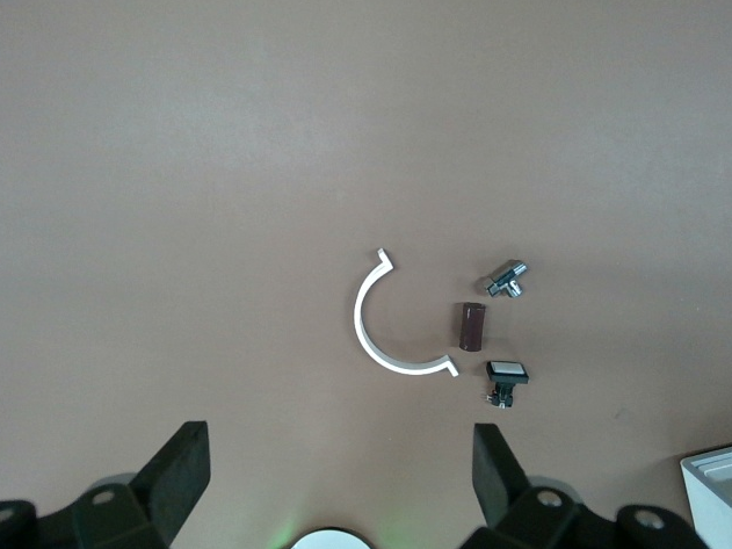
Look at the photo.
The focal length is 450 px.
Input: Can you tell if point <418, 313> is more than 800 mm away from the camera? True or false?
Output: False.
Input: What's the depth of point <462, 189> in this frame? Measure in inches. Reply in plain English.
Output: The z-distance from the camera to point <462, 189> is 22.9 in.
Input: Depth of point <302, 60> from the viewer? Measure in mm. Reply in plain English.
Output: From where the picture was taken, point <302, 60> is about 559 mm away.
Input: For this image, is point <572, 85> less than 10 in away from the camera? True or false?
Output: False.
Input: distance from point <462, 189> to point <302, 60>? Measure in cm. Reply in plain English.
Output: Point <462, 189> and point <302, 60> sit about 25.7 cm from each other.
